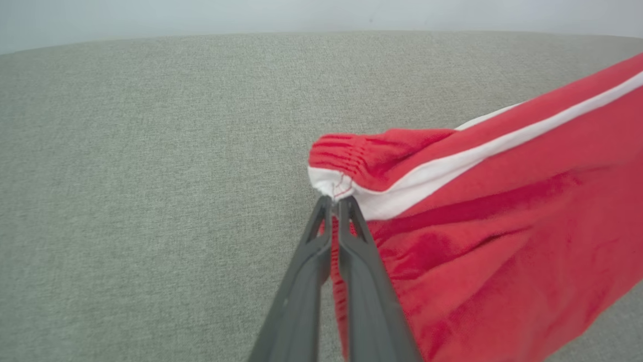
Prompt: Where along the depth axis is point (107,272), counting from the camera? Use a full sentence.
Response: In camera coordinates, point (107,272) has a depth of 5.7 inches.

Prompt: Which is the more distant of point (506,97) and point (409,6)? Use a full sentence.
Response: Measured from the camera, the farther of point (506,97) and point (409,6) is point (409,6).

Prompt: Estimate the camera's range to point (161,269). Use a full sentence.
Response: From the viewpoint of this photo, point (161,269) is 5.8 inches away.

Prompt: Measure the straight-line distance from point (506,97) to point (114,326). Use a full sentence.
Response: Between point (506,97) and point (114,326), the distance is 12.8 inches.

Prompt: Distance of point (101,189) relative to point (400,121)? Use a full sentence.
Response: The distance from point (400,121) to point (101,189) is 8.3 inches.

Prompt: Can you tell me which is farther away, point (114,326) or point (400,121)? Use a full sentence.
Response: Of point (114,326) and point (400,121), the one farther from the camera is point (400,121).

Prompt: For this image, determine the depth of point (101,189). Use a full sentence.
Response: The image puts point (101,189) at a depth of 6.6 inches.

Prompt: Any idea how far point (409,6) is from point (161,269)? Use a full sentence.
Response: The distance of point (409,6) from point (161,269) is about 19.1 inches.

